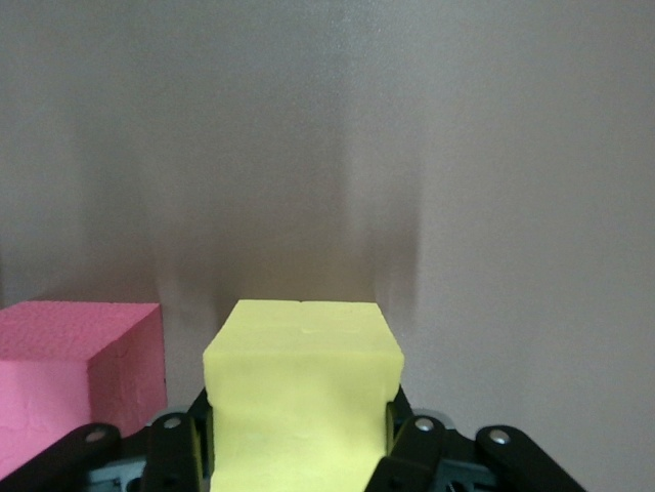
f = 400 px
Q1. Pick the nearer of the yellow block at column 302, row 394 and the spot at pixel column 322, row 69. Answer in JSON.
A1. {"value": "yellow block at column 302, row 394"}

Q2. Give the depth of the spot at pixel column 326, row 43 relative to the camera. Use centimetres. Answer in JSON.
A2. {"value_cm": 16.2}

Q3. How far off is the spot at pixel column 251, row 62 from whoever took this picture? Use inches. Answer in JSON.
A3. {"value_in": 6.4}

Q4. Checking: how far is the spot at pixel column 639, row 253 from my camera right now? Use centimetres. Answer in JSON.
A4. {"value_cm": 18.3}

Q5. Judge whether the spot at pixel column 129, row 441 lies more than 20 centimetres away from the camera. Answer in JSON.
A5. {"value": false}

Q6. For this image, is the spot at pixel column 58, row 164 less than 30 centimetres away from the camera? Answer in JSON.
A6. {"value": true}

